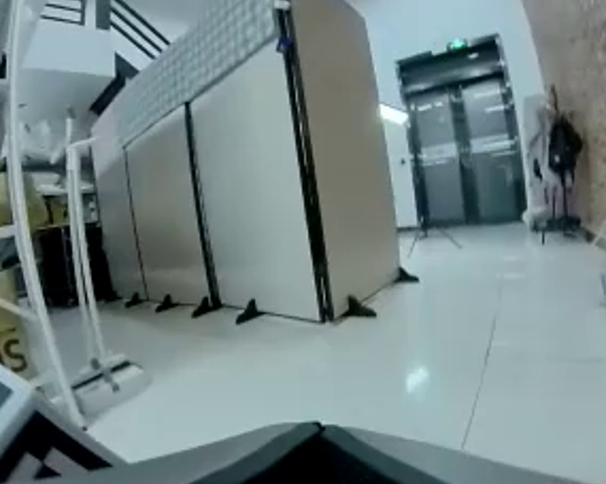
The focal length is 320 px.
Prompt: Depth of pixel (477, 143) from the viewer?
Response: 484 centimetres

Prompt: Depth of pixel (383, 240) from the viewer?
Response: 185 centimetres

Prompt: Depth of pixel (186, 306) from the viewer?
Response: 216 centimetres

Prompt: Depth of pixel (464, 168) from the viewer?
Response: 502 centimetres

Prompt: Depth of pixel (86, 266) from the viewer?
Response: 86 centimetres

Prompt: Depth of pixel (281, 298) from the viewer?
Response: 156 centimetres

